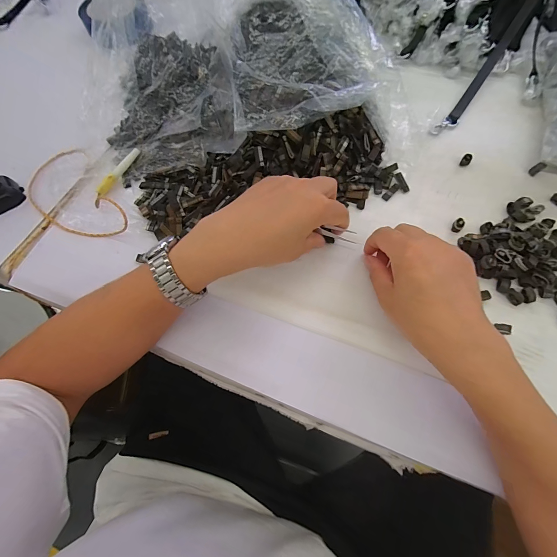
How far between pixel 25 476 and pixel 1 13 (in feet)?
2.801

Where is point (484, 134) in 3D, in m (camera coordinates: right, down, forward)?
(0.297, -0.208, 0.427)

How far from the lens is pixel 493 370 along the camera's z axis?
0.237m

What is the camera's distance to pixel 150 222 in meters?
0.378

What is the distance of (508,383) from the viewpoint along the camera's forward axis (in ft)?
0.771

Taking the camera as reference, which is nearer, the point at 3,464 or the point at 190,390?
the point at 3,464

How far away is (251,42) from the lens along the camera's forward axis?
0.382 metres

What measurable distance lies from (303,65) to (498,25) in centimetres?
34.5

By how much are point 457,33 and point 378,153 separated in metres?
0.252

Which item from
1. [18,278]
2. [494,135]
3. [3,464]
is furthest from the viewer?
[494,135]

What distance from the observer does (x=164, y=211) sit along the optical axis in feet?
1.237

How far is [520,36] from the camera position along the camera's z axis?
47.5 cm

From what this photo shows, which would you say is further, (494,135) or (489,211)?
(494,135)

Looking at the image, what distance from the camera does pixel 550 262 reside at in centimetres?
32.8

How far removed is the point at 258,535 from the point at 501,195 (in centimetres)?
48.8

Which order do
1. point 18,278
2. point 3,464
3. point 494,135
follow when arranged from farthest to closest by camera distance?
point 494,135, point 18,278, point 3,464

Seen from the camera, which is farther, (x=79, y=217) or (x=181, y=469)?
(x=181, y=469)

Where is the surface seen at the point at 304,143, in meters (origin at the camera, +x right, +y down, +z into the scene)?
(0.032, -0.171, 0.374)

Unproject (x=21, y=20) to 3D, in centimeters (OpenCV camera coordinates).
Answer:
(-51.5, -51.6, 59.3)

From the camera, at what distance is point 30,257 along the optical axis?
0.373 metres

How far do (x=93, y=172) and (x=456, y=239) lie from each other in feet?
1.647

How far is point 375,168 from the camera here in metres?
0.393

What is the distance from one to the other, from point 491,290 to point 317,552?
1.128 feet
